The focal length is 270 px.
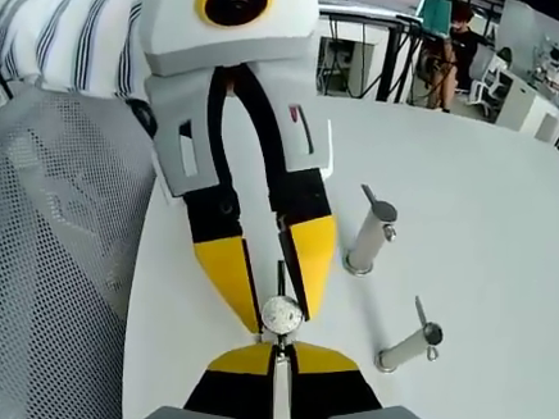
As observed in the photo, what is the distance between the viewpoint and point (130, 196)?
0.248m

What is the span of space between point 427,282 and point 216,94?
21.7cm

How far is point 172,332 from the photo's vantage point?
165 millimetres

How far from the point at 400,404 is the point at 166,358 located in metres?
0.165

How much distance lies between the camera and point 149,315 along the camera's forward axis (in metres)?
0.170

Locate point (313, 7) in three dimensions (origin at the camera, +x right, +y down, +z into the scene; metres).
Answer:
(0.014, -0.081, 0.086)

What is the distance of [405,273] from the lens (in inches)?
8.34

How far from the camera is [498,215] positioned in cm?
27.6

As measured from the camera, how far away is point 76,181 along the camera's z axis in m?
0.188

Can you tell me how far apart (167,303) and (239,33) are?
178 mm

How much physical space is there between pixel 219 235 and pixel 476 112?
11.654ft

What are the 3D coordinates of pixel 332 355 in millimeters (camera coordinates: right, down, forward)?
(21, 55, 91)

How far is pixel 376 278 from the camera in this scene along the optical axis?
0.680 feet

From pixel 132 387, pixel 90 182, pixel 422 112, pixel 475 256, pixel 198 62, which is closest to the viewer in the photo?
pixel 198 62

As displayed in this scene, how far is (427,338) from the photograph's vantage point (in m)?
0.112

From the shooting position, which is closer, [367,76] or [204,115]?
[204,115]

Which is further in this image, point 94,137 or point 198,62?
point 94,137
